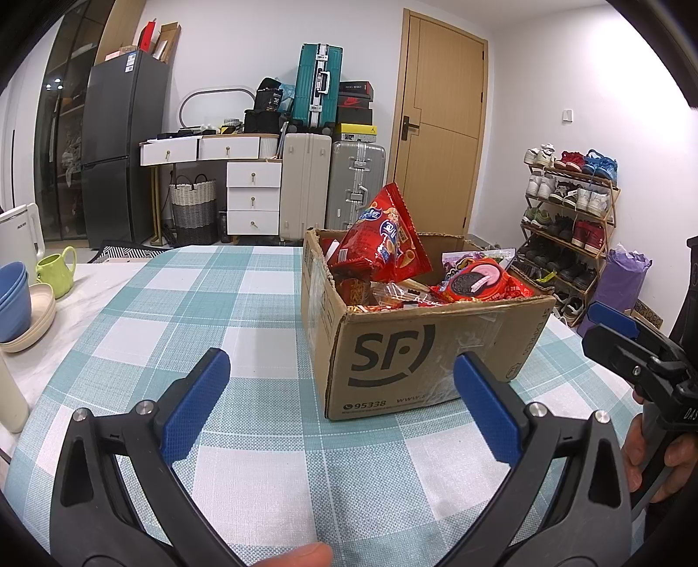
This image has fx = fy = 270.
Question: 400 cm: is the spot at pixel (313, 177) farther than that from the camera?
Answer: no

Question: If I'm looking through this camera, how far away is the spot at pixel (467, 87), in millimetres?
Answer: 2566 mm

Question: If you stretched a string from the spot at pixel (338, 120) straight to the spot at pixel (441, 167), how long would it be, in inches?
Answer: 64.8 in

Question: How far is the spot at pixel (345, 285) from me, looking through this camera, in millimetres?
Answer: 249 mm

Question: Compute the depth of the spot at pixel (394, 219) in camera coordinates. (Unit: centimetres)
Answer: 25.1 cm

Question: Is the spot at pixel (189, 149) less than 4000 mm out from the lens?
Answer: yes

